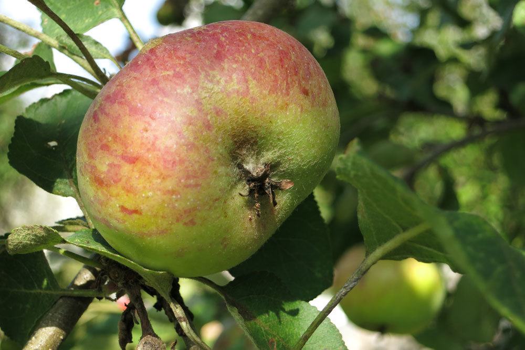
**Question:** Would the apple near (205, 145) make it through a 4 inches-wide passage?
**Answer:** yes

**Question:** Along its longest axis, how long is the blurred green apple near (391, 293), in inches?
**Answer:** 2.3

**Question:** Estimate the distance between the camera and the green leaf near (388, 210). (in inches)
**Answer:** 9.3

